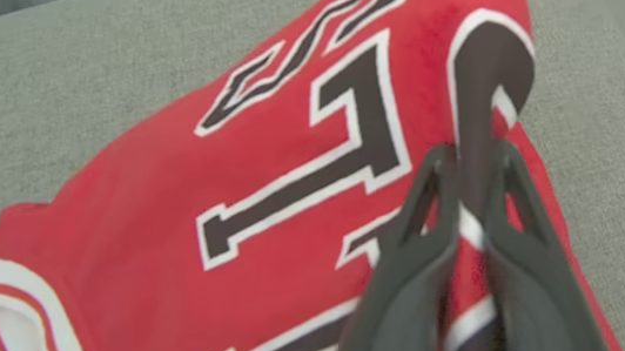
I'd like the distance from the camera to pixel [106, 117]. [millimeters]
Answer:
300 mm
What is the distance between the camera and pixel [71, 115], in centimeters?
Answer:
31 cm
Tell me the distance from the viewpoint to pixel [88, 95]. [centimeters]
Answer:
31 cm
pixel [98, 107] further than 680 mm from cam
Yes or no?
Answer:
no
